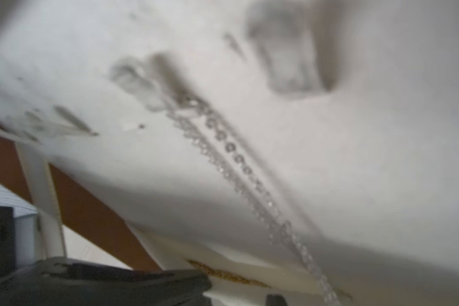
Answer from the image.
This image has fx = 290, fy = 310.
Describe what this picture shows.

A blurry, tilted view shows a pale surface with clear hooks stuck to it, a silver chain hanging from one of them, and dark gripper parts at the lower left.

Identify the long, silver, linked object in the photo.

It is a silver metal chain.

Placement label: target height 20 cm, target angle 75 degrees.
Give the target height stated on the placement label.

20 cm

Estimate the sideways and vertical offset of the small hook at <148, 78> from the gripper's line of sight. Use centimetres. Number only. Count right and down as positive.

-1.7, -7.2

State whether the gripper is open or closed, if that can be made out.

It can't be made out clearly, as only part of the dark gripper shows at the bottom edge.

